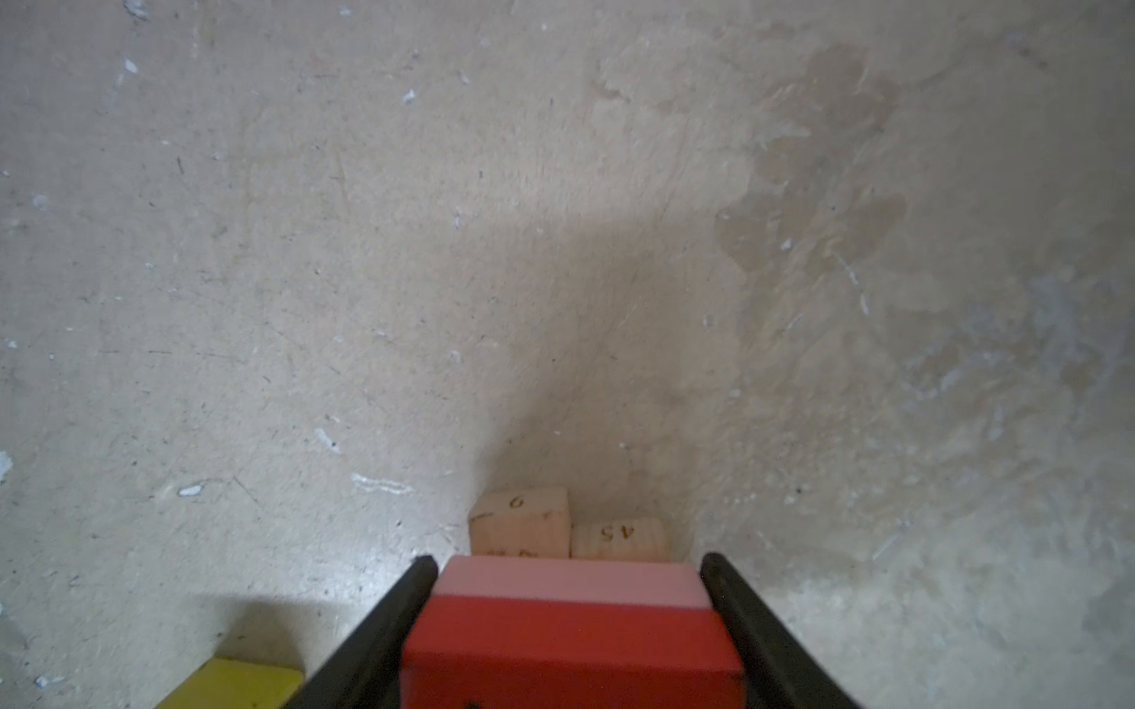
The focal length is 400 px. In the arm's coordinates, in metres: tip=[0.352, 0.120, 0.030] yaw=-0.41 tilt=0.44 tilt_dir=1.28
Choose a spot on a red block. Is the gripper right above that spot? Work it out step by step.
Red block: pixel (490, 653)
Where the gripper would land: (561, 581)
Gap right in the image ≈ -0.011 m
Gap up in the image ≈ 0.003 m
Image right, in the arm's axes = (cos(yaw), sin(yaw)) = (cos(-0.41), sin(-0.41)) = (0.917, -0.399)
Image up, in the arm's axes = (-sin(yaw), cos(yaw)) = (0.399, 0.917)
Move = gap right * image right + gap up * image up = -0.011 * (0.917, -0.399) + 0.003 * (0.399, 0.917) = (-0.009, 0.007) m
New position = tip + move = (0.352, 0.120) + (-0.009, 0.007) = (0.343, 0.127) m
Length of the move = sqrt((-0.009)^2 + 0.007^2) = 0.011 m
Lined up (within 0.02 m)? 0.011 < 0.02, so yes
